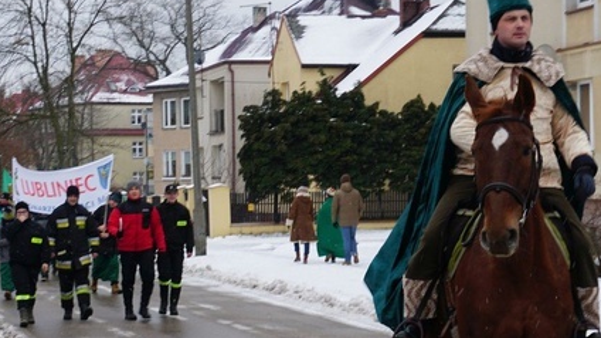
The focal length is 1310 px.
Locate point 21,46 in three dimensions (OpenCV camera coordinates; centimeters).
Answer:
(-1128, -498, 5275)

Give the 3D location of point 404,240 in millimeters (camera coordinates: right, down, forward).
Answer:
(584, 403, 7408)

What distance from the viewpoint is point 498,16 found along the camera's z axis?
6902 millimetres

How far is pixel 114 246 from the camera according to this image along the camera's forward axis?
922 inches

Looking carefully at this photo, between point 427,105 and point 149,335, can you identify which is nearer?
point 149,335

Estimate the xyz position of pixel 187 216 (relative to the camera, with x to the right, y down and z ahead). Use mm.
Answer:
(-1665, 701, 19328)

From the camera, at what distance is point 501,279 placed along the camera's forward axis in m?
6.03

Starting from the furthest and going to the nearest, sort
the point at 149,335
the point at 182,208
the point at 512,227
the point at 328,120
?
the point at 328,120
the point at 182,208
the point at 149,335
the point at 512,227

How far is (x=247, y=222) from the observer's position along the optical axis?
51.3 metres

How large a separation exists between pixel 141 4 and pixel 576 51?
31338mm

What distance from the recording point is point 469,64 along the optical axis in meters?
6.77

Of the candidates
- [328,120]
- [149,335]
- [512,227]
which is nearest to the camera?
[512,227]

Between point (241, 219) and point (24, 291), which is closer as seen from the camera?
point (24, 291)

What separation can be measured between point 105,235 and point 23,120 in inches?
1128

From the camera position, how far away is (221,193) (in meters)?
46.9

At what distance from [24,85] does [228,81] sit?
1611 centimetres

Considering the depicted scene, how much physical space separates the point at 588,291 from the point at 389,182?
148 feet

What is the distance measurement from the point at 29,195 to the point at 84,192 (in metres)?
1.95

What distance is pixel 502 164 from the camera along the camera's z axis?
585cm

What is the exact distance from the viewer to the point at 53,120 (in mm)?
52517

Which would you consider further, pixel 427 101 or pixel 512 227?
pixel 427 101

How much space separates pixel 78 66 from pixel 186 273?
26.7 meters

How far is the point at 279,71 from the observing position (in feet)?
206
